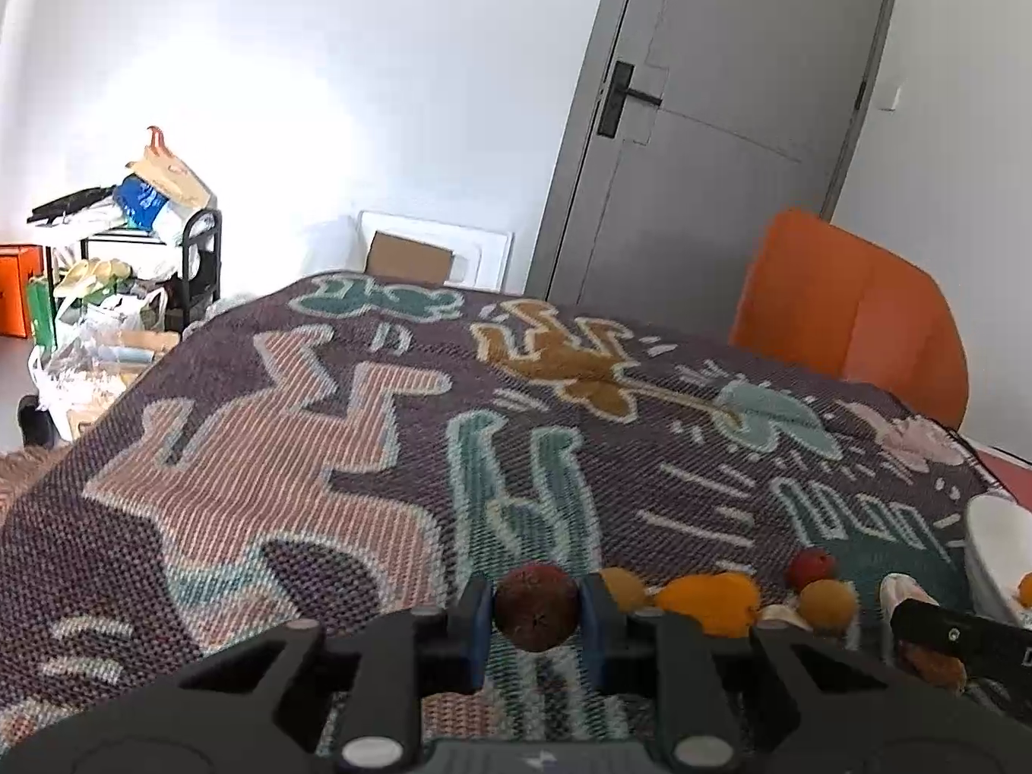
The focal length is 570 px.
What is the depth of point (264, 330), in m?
0.336
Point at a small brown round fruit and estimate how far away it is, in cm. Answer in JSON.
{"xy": [535, 604], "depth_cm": 13.3}
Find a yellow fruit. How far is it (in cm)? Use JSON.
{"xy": [826, 601], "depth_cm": 22.1}
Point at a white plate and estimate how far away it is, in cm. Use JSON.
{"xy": [1011, 540], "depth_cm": 30.7}
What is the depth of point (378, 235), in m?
1.534
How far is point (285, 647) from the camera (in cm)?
8.4
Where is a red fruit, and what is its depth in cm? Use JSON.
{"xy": [813, 563], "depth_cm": 24.5}
